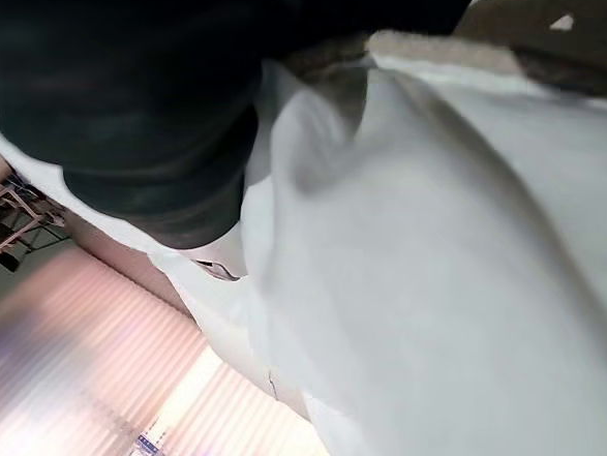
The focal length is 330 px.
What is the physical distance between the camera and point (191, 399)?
153.6 centimetres

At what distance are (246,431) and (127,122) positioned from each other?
1.777 meters

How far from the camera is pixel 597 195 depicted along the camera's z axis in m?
0.078

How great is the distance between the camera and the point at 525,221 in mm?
82

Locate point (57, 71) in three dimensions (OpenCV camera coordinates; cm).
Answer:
(-4.8, -3.1, 6.3)

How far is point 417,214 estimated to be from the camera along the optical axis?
8.4 centimetres

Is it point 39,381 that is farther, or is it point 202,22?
point 39,381

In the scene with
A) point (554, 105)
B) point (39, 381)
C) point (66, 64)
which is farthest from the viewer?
point (39, 381)

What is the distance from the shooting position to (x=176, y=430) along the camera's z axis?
1459 mm

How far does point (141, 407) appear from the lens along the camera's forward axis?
1478 mm

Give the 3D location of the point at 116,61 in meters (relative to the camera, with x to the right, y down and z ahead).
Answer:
(-0.037, -0.032, 0.063)

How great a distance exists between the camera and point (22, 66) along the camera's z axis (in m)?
0.061

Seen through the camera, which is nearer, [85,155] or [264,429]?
[85,155]

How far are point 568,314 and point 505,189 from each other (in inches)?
1.27

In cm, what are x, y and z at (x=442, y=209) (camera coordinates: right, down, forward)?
(3.3, -0.4, 8.3)

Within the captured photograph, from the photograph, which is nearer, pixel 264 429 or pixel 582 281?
pixel 582 281

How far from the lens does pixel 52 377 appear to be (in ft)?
4.855

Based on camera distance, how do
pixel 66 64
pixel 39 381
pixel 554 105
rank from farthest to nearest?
pixel 39 381
pixel 554 105
pixel 66 64

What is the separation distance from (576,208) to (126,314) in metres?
1.974

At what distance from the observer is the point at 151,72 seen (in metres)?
0.067

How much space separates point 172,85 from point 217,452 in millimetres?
1793

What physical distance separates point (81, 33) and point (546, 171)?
10.2 cm
